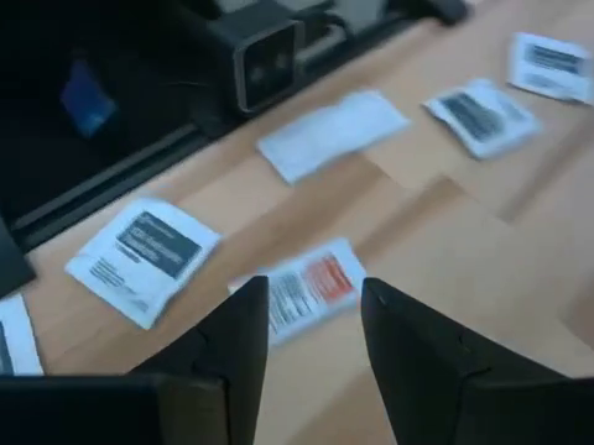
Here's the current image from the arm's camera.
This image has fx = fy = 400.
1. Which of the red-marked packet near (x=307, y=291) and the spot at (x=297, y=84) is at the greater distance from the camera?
The spot at (x=297, y=84).
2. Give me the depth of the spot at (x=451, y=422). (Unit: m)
0.063 meters.
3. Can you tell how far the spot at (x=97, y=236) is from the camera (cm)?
19.1 centimeters.
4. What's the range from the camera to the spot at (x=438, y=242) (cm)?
20.4 centimeters.
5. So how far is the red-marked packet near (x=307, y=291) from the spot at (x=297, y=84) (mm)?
132 millimeters.
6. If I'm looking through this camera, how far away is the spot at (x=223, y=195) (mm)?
210 millimeters.
